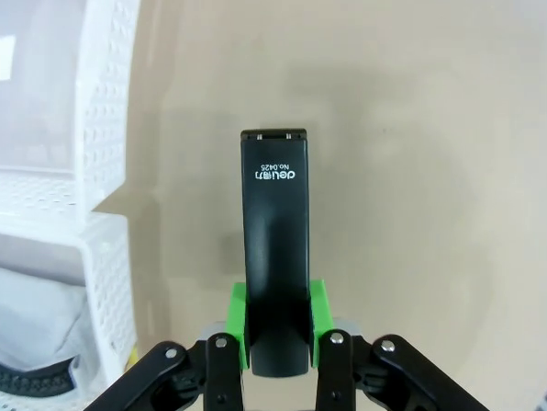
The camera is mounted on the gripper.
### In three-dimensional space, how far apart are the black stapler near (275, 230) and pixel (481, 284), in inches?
7.8 in

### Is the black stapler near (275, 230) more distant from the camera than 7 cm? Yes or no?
yes

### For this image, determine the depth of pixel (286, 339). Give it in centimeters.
13.9 cm

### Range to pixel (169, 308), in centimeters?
23.1 cm

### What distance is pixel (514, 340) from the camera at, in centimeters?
24.4 cm

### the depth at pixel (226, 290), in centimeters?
22.7 cm

